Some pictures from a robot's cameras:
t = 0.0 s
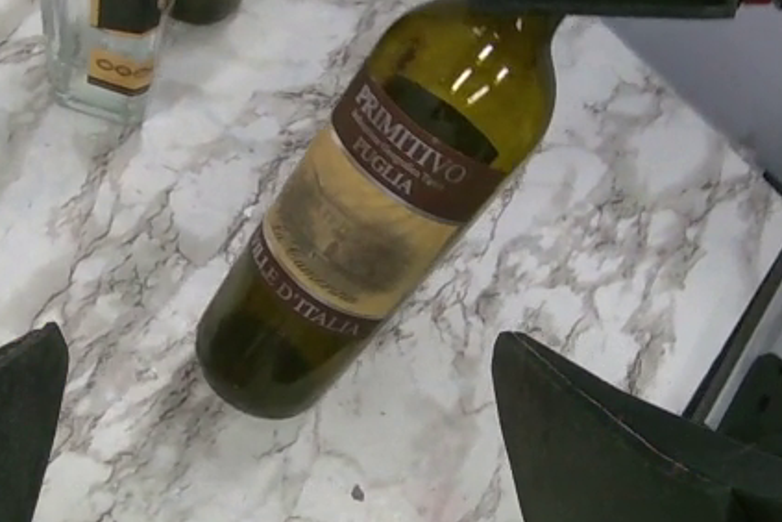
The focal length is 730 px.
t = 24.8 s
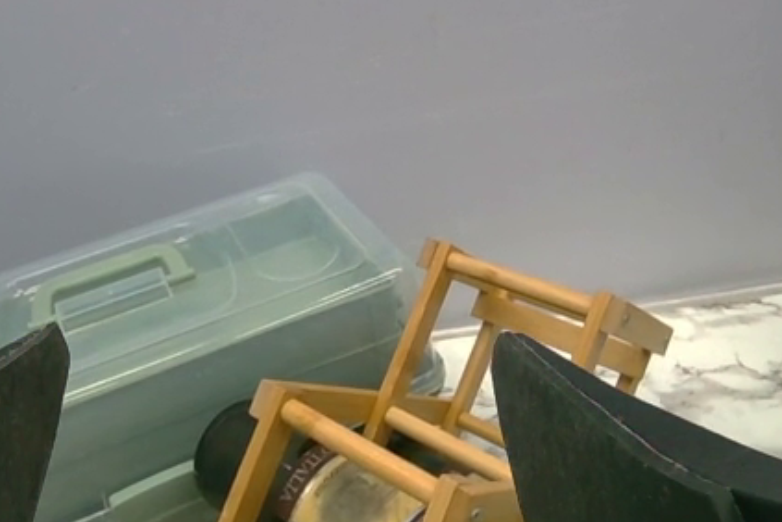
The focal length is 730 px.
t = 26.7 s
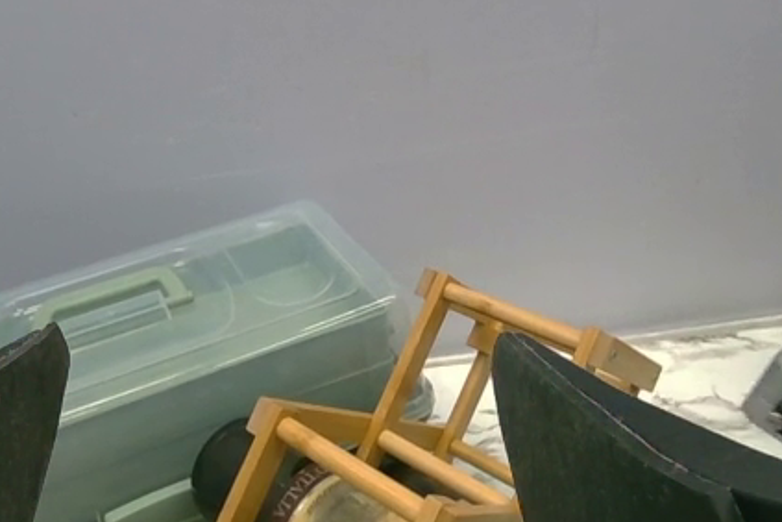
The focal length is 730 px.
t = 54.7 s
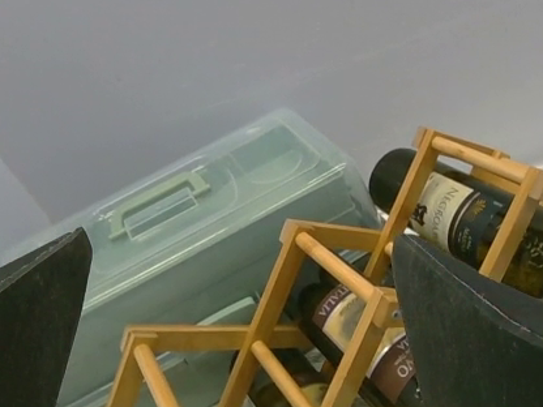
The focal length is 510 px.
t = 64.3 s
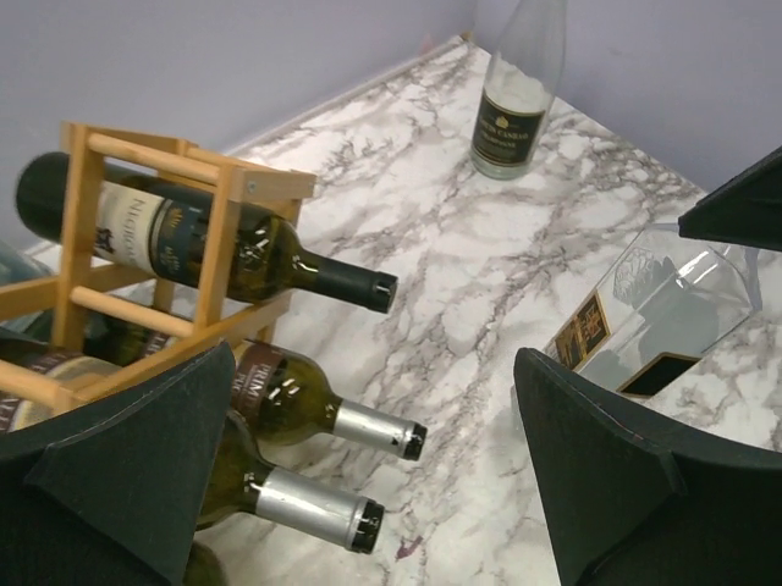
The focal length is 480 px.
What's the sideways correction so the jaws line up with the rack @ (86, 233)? left: 8.0 inches
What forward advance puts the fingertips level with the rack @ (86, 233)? 6.4 inches
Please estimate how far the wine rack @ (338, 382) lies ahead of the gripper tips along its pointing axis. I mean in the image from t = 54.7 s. 1.4 inches
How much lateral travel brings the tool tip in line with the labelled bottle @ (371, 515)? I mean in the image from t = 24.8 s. right: 1.4 inches
